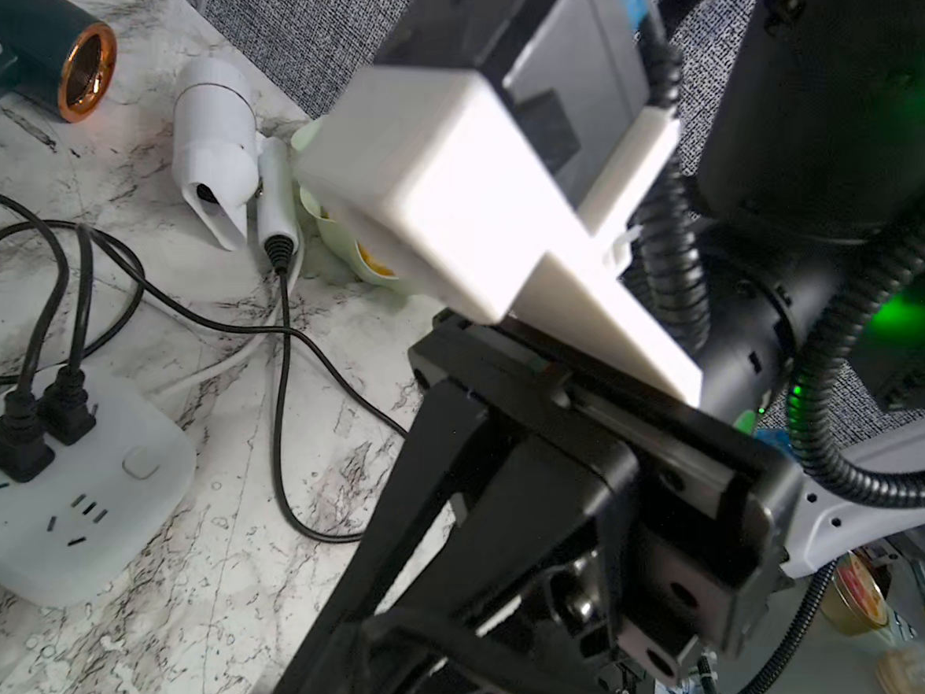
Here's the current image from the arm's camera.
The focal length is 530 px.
To line the gripper up with the white power strip at (126,521), it needs to move 6.1 in to the left.
In the pointing direction, the distance still to close between the jaws and the white power strip at (126,521) is 5.3 in.
